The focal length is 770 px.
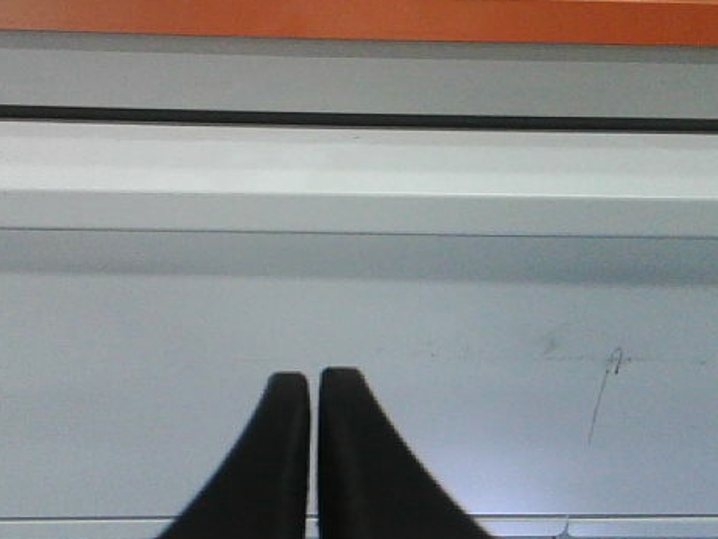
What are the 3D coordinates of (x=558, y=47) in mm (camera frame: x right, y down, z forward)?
(94, -105, 368)

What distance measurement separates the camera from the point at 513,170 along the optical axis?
35.9 cm

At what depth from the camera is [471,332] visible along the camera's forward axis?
15.44 inches

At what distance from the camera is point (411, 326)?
38.7cm

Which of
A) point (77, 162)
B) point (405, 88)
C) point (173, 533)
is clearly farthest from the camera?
point (405, 88)

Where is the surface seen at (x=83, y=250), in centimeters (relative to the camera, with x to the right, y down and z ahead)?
(-12.6, -0.9, 34.5)

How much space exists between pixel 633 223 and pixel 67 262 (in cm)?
26.0

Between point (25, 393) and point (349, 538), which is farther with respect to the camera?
point (25, 393)

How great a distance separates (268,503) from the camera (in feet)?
0.264

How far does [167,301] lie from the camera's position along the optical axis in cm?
36.5

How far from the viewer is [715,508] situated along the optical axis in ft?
1.542

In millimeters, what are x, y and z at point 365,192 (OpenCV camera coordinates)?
(2, -34, 338)

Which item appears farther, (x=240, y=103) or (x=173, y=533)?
(x=240, y=103)

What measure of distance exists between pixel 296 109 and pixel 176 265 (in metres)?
0.099

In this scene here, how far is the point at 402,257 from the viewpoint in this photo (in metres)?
0.366

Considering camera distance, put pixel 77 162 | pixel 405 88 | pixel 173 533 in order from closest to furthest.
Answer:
1. pixel 173 533
2. pixel 77 162
3. pixel 405 88

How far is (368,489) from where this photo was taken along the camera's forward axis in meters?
0.084

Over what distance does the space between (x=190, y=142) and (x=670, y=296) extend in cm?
24.6

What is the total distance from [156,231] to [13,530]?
0.215 meters

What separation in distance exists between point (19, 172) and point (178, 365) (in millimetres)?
121

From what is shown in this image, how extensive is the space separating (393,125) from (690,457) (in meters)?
0.249

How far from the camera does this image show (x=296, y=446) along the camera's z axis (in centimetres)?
9.3

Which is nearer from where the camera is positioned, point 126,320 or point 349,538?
point 349,538
